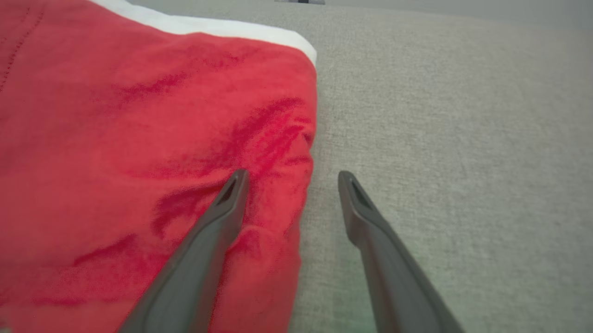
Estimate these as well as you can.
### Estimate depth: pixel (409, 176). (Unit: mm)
The image puts pixel (409, 176) at a depth of 121 mm.

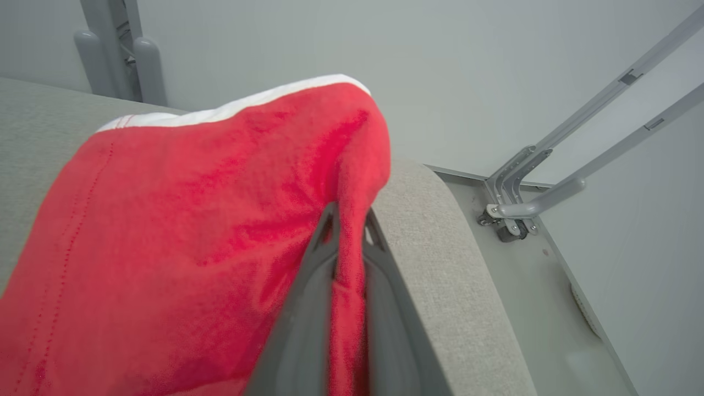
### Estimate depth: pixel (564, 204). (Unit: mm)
The image puts pixel (564, 204) at a depth of 820 mm.

